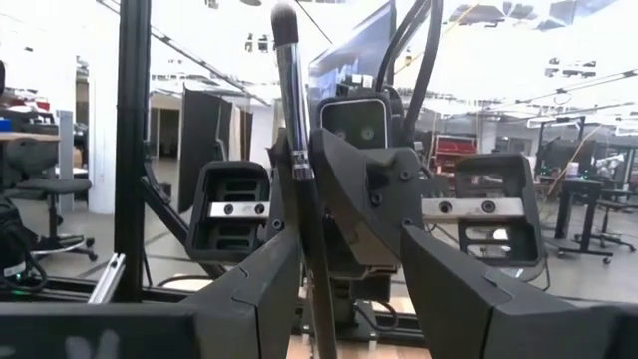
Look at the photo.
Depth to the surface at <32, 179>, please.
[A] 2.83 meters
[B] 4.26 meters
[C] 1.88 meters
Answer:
[A] 2.83 meters
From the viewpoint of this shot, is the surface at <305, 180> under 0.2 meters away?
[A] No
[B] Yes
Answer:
[B] Yes
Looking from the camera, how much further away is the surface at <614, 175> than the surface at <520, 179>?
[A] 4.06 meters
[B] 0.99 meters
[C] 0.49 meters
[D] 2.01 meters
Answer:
[A] 4.06 meters
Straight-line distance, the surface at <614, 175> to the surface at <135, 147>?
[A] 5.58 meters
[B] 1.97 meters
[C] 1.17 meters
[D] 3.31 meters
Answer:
[A] 5.58 meters
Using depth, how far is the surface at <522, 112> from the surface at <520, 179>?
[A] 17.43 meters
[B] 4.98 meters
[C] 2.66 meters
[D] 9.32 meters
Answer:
[B] 4.98 meters
